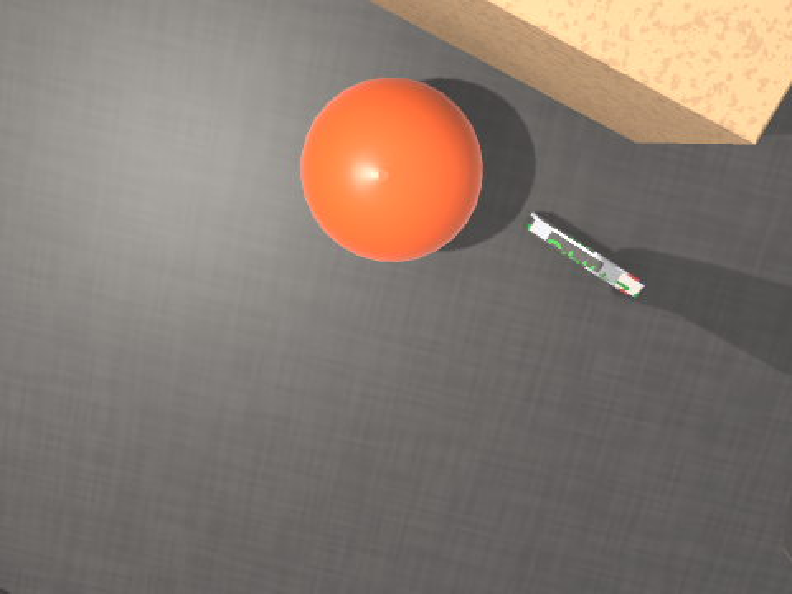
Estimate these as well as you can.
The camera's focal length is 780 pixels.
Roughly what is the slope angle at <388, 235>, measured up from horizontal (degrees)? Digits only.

39

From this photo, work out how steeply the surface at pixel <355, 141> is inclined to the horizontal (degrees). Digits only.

26

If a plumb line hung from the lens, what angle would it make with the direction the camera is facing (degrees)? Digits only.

12

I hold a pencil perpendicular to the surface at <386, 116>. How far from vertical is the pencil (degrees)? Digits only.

36

